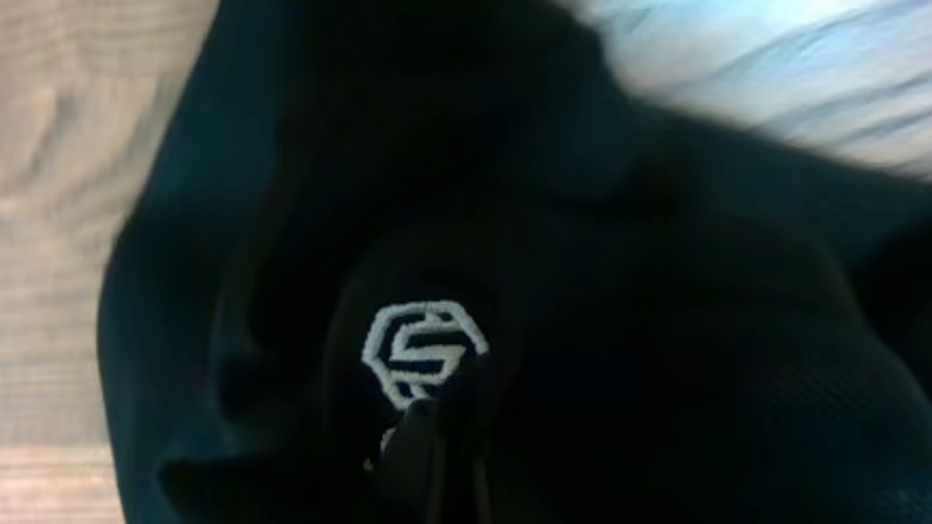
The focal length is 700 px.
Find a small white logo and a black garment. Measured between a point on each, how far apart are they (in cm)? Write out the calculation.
Small white logo: pixel (424, 334), depth ≈ 11.9 cm
Black garment: pixel (595, 221), depth ≈ 15.7 cm
Difference across the image ≈ 4.1 cm
Depth difference = 15.7 − 11.9 = 3.8 cm
Total distance = √(difference across the image² + depth difference²) = √(4.1² + 3.8²) = 5.6 cm
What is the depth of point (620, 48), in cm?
15.8
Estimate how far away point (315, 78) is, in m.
0.159
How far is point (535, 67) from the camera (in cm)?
15.4
